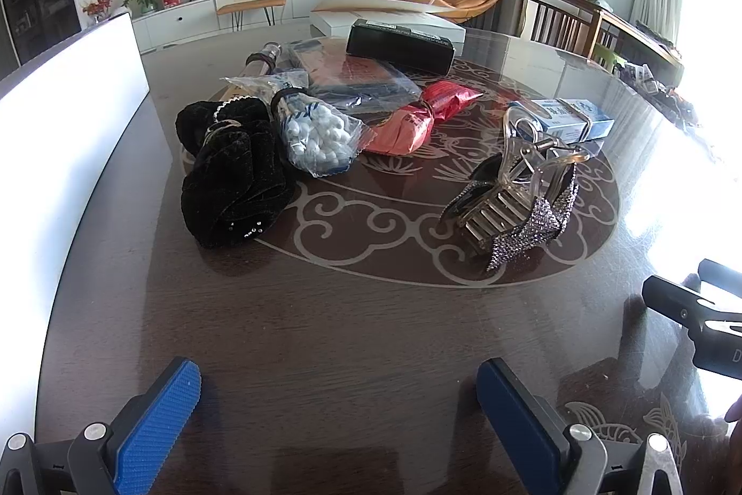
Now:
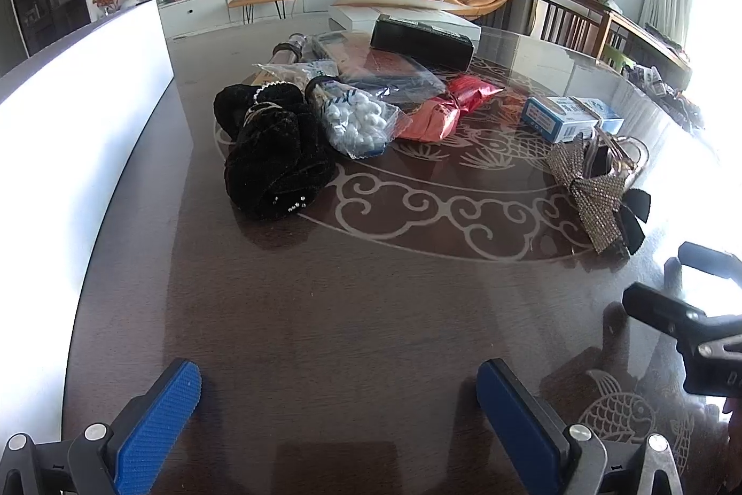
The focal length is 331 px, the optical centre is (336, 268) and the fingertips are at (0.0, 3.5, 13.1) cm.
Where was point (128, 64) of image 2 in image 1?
[98, 83]
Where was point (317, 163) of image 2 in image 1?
[273, 185]
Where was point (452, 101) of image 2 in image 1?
[426, 109]
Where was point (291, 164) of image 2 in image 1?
[243, 189]
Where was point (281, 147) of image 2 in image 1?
[231, 172]
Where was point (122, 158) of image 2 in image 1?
[90, 182]
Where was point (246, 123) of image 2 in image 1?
[205, 144]
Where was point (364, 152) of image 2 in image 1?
[327, 169]
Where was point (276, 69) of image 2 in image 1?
[243, 83]
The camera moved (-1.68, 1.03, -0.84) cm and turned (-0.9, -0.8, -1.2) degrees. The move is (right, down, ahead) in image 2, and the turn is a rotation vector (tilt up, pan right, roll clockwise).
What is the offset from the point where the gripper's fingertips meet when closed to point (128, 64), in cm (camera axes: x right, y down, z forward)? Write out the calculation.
Same point in image 1: (98, 83)
Lens distortion: too large to triangulate
Depth ~ 18.1 cm
Right of the camera ~ -16.0 cm
Down from the camera ~ -15.7 cm
From the fingertips = (right, down, depth) - fingertips = (-16.0, -15.7, 18.1) - (0.0, 3.5, 13.1) = (-16.0, -19.2, 5.0) cm
Between the fingers? no
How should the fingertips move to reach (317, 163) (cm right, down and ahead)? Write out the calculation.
Same point in image 1: (273, 185)
Lens distortion: small
Without the rotation = (273, 185) rotated by (0.9, 0.8, 1.2) degrees = (279, 178)
Shift in x = 279 - 317 = -38 px
Pixels from centre = 279 - 336 = -57 px
Depth = (focal length * move right - pixels from centre * move ahead) / shift = (331 * (-1.68) - (-57) * (-0.84)) / (-38) = (-556.08 - 47.88) / (-38) = -603.96 / (-38) = 15.9 cm
Right of the camera ~ -0.9 cm
Down from the camera ~ -5.2 cm
From the fingertips = (right, down, depth) - fingertips = (-0.9, -5.2, 15.9) - (0.0, 3.5, 13.1) = (-0.9, -8.7, 2.8) cm
Between the fingers? no
